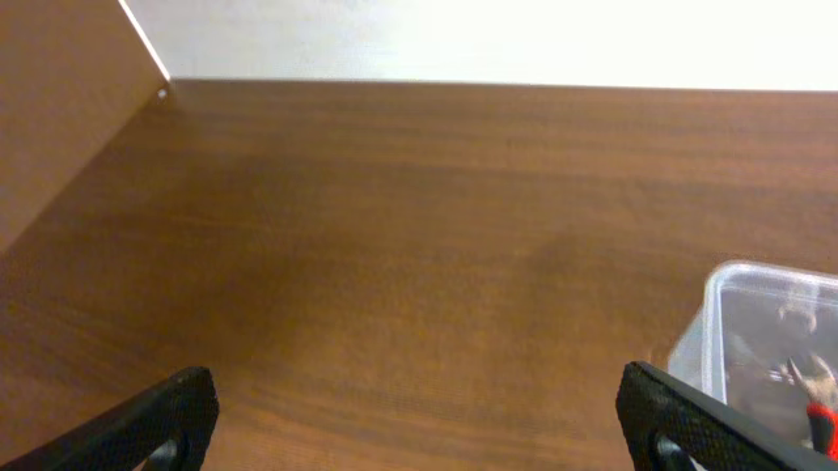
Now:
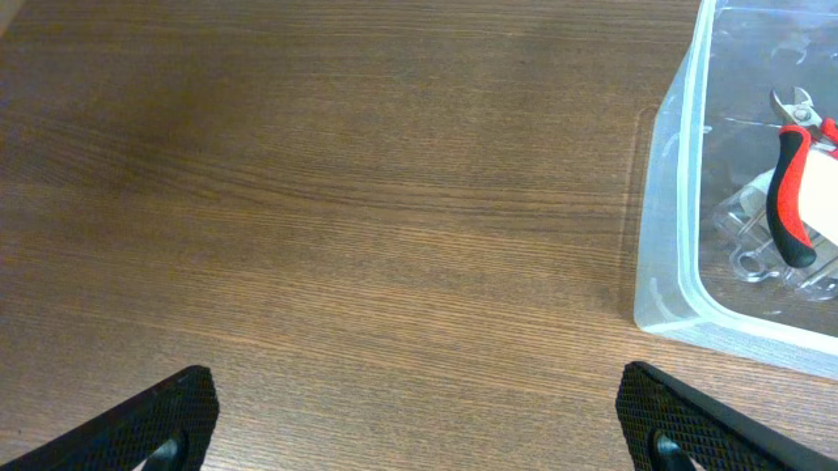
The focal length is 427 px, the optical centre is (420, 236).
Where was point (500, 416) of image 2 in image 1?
out of view
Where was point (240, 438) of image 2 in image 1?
out of view
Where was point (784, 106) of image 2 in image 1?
[806, 381]
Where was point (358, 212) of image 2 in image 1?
[356, 447]
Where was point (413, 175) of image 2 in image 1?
[417, 407]
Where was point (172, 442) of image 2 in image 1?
on the gripper
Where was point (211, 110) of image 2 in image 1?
[219, 310]
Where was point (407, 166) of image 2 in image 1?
[412, 395]
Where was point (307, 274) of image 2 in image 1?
out of view
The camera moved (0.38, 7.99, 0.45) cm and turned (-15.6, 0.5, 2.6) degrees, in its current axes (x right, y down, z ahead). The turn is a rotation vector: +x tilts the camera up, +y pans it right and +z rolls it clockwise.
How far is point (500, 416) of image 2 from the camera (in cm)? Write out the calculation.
Match in image 1: out of view, so can't triangulate
Depth ≈ 24.6 cm
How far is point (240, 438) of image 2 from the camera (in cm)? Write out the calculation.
Match in image 1: out of view, so can't triangulate
Depth ≈ 26.1 cm
